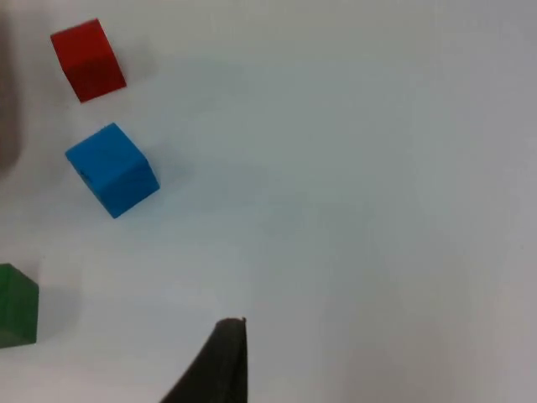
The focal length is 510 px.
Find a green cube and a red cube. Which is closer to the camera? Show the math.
Green cube: at (19, 291), depth: about 38.5 cm
Red cube: at (82, 48), depth: about 47.7 cm
Comparison: 38.5 < 47.7
Closer: green cube
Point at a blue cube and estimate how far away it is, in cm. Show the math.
Location: (112, 167)
Edges: (90, 136), (138, 201)
Apparent span = sqrt((138 - 90)^2 + (201 - 136)^2) = 81 px
True span: about 6.7 cm
Distance = focal length * true span / apparent span = 510 * 6.7 / 81 = 42.2 cm
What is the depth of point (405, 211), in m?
0.438
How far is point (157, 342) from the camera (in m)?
0.395
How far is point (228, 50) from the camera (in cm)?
53.6
